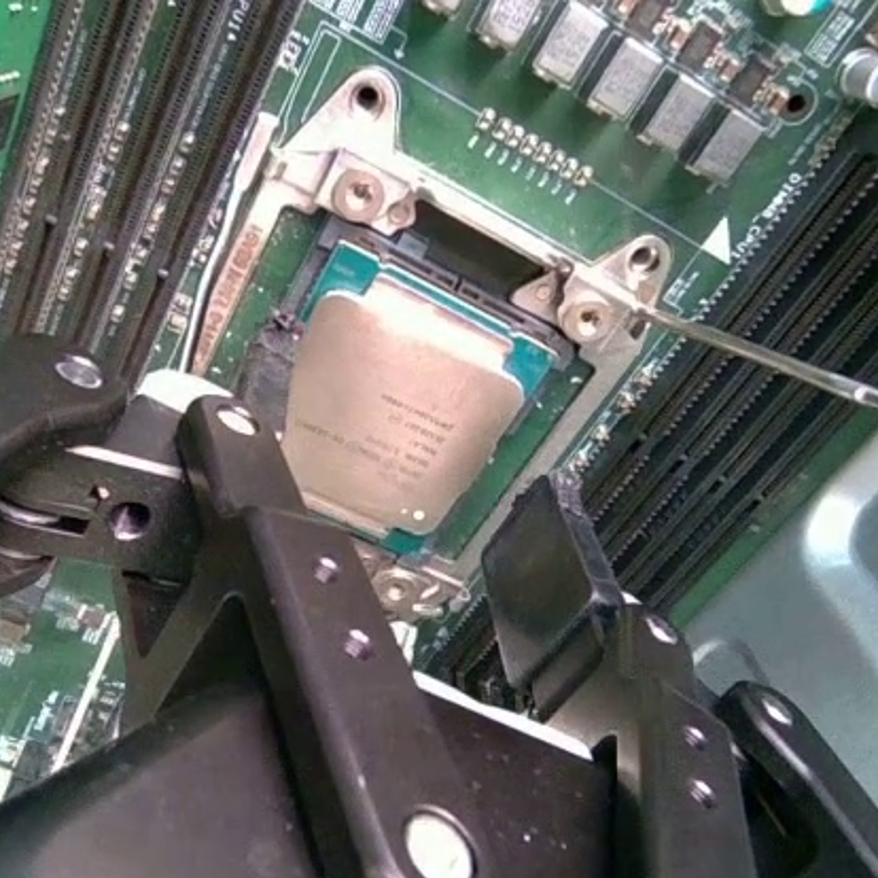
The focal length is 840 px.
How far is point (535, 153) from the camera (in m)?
0.14
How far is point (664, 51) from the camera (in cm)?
12.9
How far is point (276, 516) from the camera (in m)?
0.09
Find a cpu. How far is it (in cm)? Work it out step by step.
Location: (410, 414)
Opposite edges: (297, 355), (491, 456)
Span in pixels = sqrt((491 - 297)^2 + (456 - 355)^2) = 219 px
Physical span: about 4.2 cm
Depth = focal length * physical span / span in pixels = 840 * 4.2 / 219 = 16.1 cm
